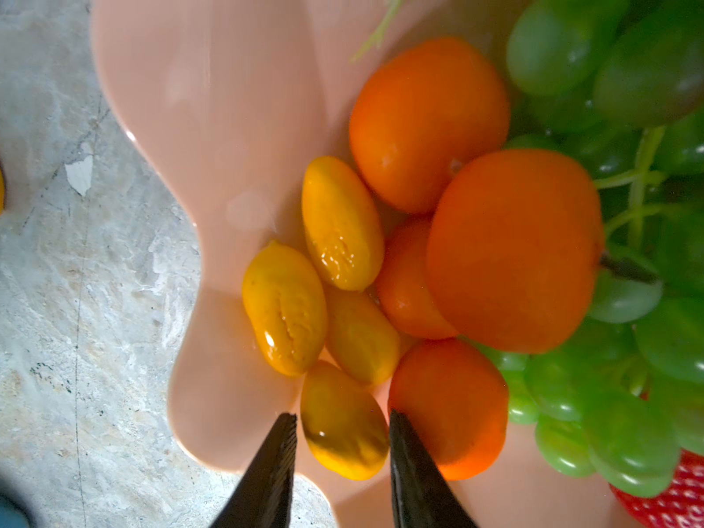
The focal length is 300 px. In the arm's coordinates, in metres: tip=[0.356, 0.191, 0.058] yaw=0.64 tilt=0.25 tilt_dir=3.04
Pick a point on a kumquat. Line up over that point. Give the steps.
Kumquat: at (339, 436)
Where the gripper would land: (336, 430)
Offset right in the picture ≈ 0.001 m
Offset up in the picture ≈ 0.002 m
Picture right, in the arm's axes = (cos(yaw), sin(yaw)) = (cos(0.64), sin(0.64)) = (0.802, 0.597)
Picture up, in the arm's axes = (-sin(yaw), cos(yaw)) = (-0.597, 0.802)
Move = offset right · picture right + offset up · picture up = 0.001 · (0.802, 0.597) + 0.002 · (-0.597, 0.802) = (0.000, 0.002) m
Target = tip + move = (0.356, 0.191) + (0.000, 0.002) = (0.356, 0.193) m
Length of the move = √(0.000² + 0.002²) = 0.002 m
Lined up already (within 0.02 m)? 0.002 < 0.02, so yes
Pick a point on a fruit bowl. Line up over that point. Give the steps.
Fruit bowl: at (216, 91)
Where the gripper would land: (336, 430)
Offset right in the picture ≈ -0.029 m
Offset up in the picture ≈ 0.091 m
Picture right, in the arm's axes = (cos(yaw), sin(yaw)) = (cos(0.64), sin(0.64)) = (0.802, 0.597)
Picture up, in the arm's axes = (-sin(yaw), cos(yaw)) = (-0.597, 0.802)
Move = offset right · picture right + offset up · picture up = -0.029 · (0.802, 0.597) + 0.091 · (-0.597, 0.802) = (-0.078, 0.056) m
Target = tip + move = (0.356, 0.191) + (-0.078, 0.056) = (0.278, 0.247) m
Length of the move = √((-0.078)² + 0.056²) = 0.096 m
Lined up already (within 0.02 m)? 0.096 ≥ 0.02, so no
